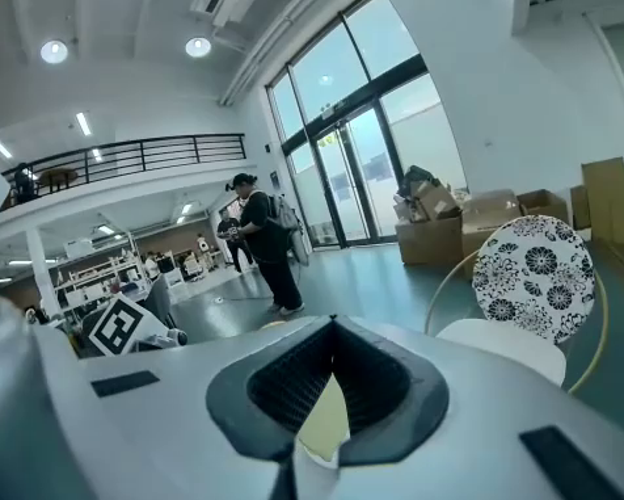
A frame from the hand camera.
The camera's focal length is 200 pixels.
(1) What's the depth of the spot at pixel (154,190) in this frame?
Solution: 346.5 cm
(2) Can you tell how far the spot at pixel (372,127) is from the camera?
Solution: 272.6 cm
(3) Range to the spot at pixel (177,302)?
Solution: 400.6 cm
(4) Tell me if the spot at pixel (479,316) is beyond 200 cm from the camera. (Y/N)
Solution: N
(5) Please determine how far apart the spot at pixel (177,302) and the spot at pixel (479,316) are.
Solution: 507.1 cm
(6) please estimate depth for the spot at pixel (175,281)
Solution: 576.4 cm
